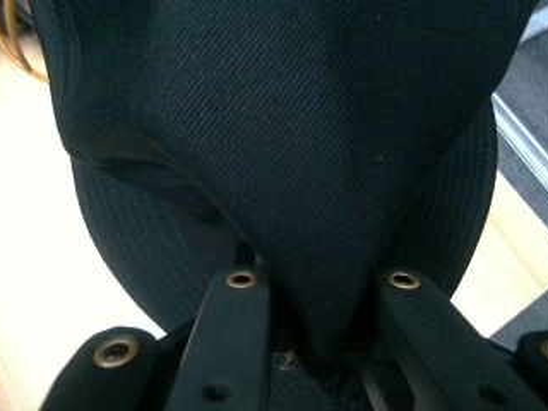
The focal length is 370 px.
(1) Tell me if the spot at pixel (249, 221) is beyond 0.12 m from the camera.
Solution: no
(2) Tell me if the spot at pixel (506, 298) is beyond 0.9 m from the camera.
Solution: no
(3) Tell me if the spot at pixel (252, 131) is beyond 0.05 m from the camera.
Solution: yes
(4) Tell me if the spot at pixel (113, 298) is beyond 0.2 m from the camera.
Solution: yes
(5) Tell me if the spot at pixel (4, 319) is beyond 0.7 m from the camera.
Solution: no
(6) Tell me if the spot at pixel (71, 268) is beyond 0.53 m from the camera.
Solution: no
